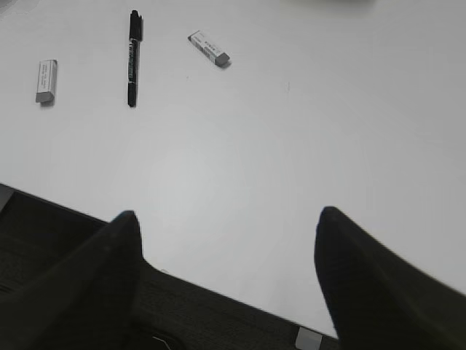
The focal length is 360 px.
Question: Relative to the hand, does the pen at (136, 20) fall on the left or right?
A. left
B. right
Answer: A

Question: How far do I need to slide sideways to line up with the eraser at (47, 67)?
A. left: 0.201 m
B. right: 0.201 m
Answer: A

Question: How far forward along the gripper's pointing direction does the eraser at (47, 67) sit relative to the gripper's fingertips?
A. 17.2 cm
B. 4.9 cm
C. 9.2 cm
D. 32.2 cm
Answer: D

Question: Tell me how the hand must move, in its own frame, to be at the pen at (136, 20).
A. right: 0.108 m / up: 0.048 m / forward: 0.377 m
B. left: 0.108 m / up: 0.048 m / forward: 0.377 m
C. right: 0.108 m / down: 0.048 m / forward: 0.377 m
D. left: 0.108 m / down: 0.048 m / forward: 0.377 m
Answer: B

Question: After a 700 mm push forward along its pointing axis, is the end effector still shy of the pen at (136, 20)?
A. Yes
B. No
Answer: B

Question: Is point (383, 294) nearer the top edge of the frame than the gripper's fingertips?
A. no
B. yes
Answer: A

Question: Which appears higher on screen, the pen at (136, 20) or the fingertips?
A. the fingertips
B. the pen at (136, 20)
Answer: B

